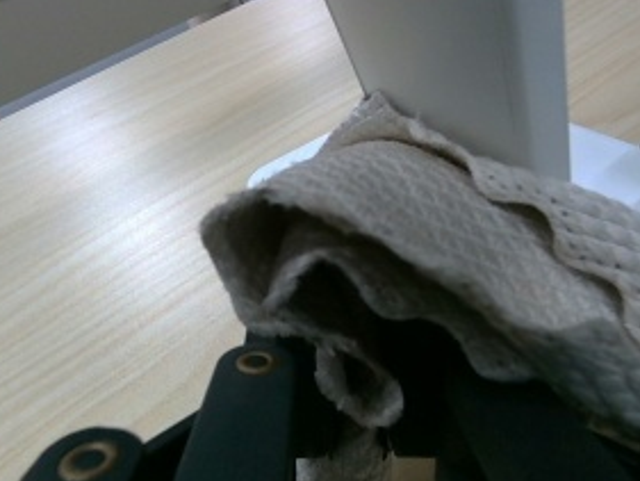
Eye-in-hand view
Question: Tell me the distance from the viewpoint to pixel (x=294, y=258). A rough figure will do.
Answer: 74 mm

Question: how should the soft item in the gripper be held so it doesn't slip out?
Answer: pinch a thick fold firmly

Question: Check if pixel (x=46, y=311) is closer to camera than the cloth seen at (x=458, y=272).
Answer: no

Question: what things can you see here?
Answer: cloth, black gripper, pale upright panel, white base, wood-grain tabletop

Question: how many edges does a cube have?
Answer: a cube has 12 edges.

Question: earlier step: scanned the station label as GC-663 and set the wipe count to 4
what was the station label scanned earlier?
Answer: GC-663

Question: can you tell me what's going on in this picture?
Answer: a black gripper is holding a crumpled greyish-beige cloth against a pale upright panel with a white base on a light wood-grain surface.

